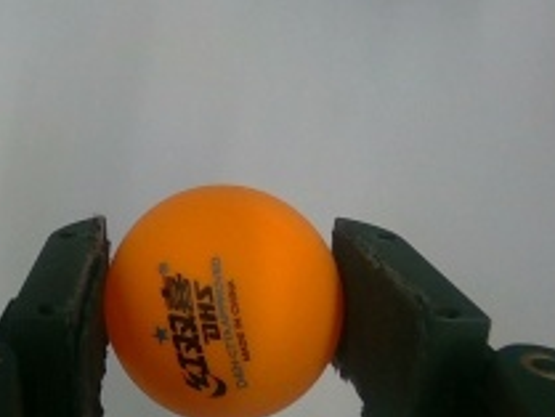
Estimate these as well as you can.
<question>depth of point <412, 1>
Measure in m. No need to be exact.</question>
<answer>0.29 metres</answer>
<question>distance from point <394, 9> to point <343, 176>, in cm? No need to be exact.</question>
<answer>9 centimetres</answer>
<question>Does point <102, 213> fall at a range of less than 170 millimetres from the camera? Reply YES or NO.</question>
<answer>NO</answer>
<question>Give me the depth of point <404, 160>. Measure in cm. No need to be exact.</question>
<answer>27 centimetres</answer>
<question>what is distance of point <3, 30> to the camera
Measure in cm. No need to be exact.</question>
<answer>30 centimetres</answer>
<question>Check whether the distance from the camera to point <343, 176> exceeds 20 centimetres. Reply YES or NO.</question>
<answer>YES</answer>
